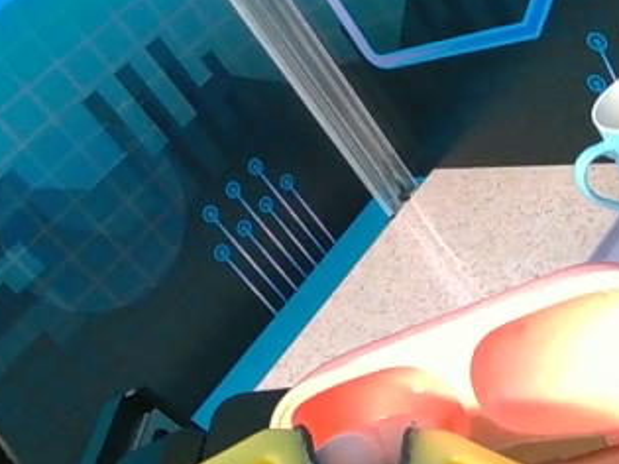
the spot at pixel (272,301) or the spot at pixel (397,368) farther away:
The spot at pixel (272,301).
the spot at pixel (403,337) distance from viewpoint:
0.104 meters.
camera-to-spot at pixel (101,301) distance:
0.751 meters.
